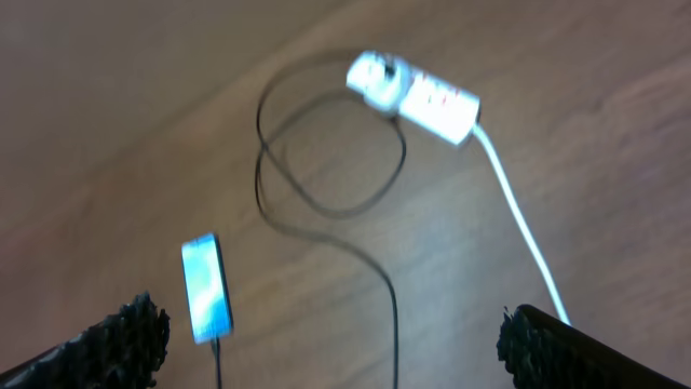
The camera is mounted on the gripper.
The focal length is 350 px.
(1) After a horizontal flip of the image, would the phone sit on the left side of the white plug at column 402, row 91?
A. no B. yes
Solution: A. no
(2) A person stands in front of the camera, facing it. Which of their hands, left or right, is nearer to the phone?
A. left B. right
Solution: B. right
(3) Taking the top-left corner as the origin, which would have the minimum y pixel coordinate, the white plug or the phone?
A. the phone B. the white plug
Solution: B. the white plug
